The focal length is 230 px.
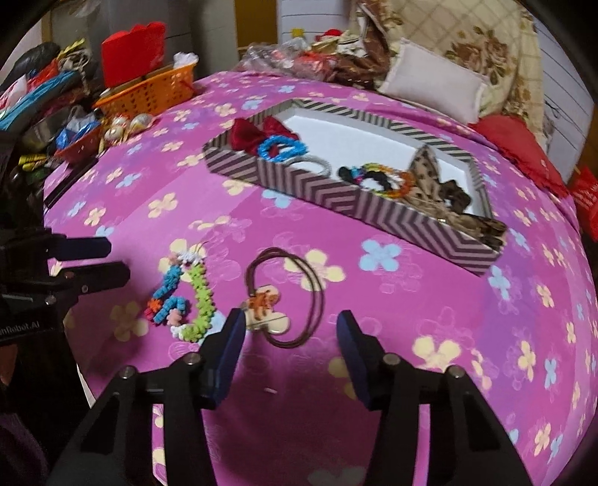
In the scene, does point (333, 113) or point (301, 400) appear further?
point (333, 113)

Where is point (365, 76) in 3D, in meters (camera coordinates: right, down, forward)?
(0.303, -0.705, 0.660)

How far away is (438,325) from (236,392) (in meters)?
0.151

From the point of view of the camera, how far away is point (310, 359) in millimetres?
134

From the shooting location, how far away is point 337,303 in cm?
15.7

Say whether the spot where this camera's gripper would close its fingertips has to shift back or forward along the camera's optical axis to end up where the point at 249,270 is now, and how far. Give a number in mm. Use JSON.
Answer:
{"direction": "forward", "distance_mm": 42}

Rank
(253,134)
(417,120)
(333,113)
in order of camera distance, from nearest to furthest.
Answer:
(253,134), (333,113), (417,120)

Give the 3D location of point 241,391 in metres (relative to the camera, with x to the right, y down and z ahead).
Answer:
(-0.029, 0.084, 0.121)

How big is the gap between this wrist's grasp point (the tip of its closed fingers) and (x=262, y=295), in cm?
3.4

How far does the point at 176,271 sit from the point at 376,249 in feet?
0.549

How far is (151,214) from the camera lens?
218 mm

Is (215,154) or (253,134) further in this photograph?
(253,134)

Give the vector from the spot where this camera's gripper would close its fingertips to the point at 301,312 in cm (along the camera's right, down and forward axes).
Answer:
(0.7, 0.3, 2.4)

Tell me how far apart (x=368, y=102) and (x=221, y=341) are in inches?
23.09

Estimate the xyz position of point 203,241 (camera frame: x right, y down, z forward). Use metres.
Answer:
(-0.075, -0.013, 0.193)

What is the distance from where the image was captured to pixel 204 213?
21.4 cm

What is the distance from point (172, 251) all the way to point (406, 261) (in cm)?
20.5

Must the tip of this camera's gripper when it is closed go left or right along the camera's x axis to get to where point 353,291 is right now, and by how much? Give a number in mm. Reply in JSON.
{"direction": "right", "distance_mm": 46}

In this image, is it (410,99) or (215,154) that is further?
(410,99)

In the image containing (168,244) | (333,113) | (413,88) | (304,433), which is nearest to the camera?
(304,433)

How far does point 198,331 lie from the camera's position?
0.138 meters

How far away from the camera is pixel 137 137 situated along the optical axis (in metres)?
0.382

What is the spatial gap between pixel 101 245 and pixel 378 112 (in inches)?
20.85

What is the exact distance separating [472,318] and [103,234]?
0.387 metres

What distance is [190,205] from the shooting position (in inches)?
8.77

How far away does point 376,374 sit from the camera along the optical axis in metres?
0.070

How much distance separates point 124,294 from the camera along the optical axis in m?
0.160
